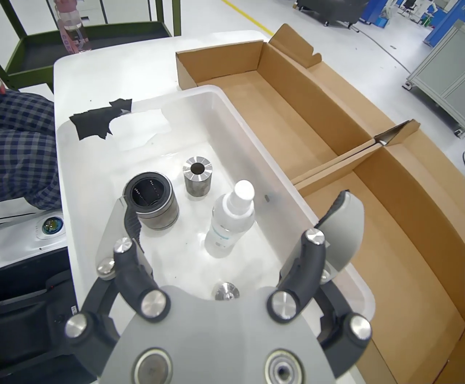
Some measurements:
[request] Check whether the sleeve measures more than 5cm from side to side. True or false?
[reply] false
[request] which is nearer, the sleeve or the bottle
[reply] the bottle
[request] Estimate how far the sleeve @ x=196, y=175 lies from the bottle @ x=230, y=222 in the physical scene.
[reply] 9.8cm
